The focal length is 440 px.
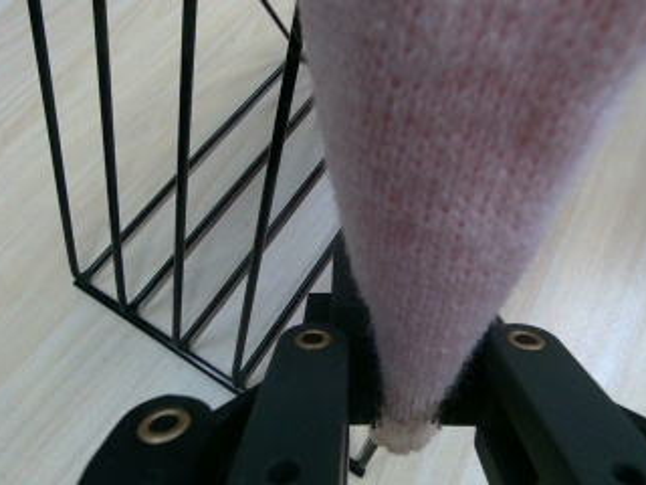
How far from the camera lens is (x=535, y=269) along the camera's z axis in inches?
8.68

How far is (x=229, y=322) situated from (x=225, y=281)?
0.071 ft

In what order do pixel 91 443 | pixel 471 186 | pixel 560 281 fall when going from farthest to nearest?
1. pixel 560 281
2. pixel 91 443
3. pixel 471 186

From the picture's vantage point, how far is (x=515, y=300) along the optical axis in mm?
214

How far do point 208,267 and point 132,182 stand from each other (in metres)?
0.075

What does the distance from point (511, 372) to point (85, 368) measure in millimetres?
205

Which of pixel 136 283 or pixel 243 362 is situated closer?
pixel 243 362

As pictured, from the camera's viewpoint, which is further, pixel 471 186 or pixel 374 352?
pixel 374 352

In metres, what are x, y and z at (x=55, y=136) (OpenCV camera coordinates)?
(-0.102, -0.041, 0.175)

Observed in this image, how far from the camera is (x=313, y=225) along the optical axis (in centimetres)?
23.7

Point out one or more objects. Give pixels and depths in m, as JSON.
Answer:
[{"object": "pink knit", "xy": [431, 203], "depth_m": 0.055}]

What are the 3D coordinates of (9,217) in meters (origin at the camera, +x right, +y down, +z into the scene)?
(-0.172, -0.014, 0.252)

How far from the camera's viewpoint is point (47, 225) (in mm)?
248

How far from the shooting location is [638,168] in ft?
0.800

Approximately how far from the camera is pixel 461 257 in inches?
2.30

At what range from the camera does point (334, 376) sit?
6.5 centimetres

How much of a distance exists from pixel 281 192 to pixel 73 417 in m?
0.144

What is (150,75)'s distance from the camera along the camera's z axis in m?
0.296
